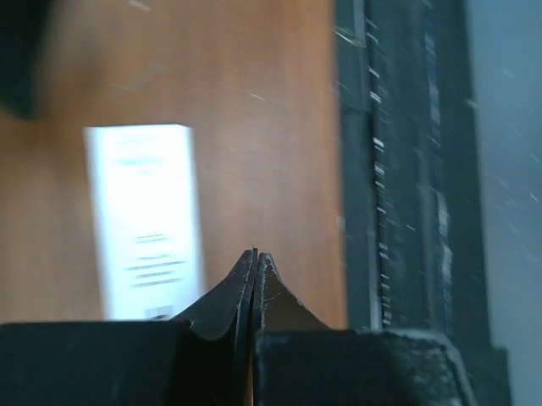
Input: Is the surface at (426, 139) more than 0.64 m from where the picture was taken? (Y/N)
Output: N
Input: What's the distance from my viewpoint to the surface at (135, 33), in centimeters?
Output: 25.0 cm
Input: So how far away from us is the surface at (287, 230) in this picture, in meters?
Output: 0.267 m
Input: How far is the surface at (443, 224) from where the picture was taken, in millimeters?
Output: 305 mm
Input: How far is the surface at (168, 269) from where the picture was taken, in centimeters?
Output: 20.7 cm
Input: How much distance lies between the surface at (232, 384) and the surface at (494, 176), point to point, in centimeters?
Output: 36.0 cm
